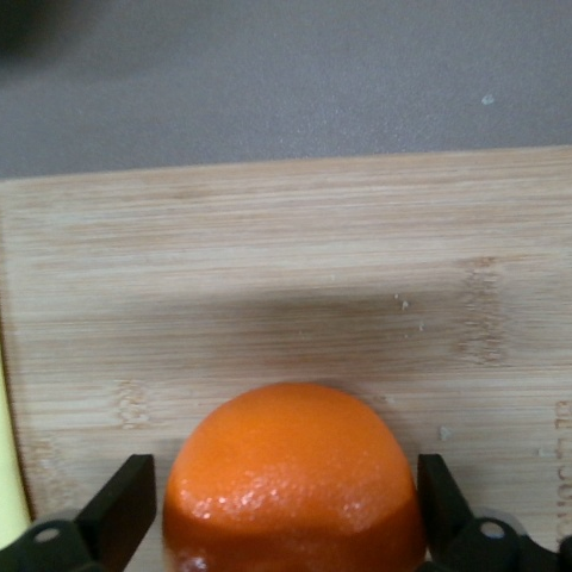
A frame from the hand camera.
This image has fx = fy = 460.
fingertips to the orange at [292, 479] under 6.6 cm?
Yes.

